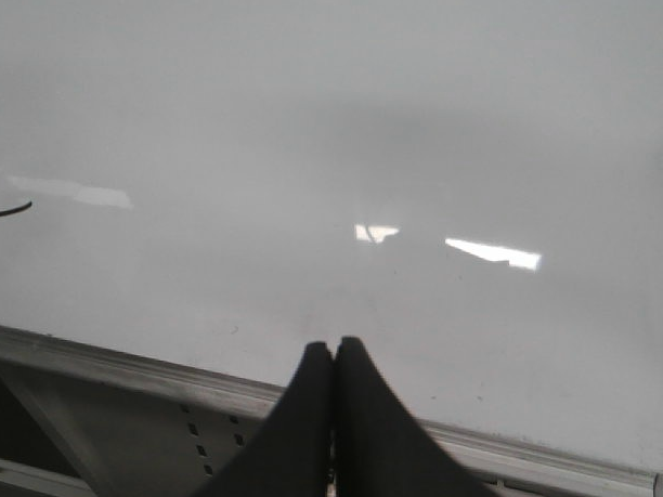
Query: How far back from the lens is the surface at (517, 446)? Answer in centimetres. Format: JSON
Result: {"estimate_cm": 25.8}
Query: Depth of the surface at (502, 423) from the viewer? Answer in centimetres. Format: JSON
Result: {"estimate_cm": 26.0}
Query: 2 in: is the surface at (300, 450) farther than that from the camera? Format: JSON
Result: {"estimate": true}
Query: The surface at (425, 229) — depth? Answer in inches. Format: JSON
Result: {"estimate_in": 10.3}
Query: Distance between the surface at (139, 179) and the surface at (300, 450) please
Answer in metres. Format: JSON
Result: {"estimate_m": 0.241}
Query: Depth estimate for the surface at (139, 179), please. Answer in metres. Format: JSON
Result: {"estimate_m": 0.284}
